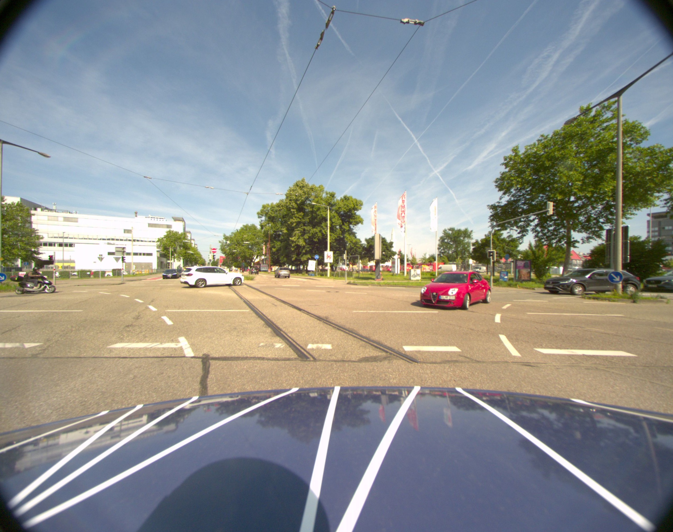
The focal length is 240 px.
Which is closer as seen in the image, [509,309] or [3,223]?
[509,309]

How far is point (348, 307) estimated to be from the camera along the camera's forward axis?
9.85m

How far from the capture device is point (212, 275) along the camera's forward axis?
1838 centimetres

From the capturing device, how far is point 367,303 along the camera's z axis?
36.4 feet

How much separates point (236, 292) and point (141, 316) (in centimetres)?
757

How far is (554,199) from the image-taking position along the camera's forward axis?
18.6 metres

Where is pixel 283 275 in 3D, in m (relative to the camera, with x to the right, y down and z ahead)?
(-7.90, 0.96, 34.32)

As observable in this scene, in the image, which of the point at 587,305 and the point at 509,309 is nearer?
the point at 509,309

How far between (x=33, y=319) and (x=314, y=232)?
44333mm

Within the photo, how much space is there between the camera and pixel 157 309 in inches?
375

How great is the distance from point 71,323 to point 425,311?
38.4 feet

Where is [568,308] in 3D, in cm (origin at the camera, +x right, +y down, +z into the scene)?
(963, 165, 987)

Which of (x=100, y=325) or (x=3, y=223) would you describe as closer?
(x=100, y=325)

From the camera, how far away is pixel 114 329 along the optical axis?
6.47m

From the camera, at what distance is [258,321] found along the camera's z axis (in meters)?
7.37

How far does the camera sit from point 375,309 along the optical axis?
933cm

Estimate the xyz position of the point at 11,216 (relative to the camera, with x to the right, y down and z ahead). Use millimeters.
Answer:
(-54612, -8696, 39557)

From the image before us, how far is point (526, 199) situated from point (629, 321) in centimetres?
1725

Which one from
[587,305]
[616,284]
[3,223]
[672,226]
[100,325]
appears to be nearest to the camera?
[100,325]

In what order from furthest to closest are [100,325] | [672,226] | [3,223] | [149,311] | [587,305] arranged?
[3,223], [672,226], [587,305], [149,311], [100,325]

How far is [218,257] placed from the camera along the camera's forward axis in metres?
28.5

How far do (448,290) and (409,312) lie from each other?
1797 millimetres

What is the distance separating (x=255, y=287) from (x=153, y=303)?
889 centimetres
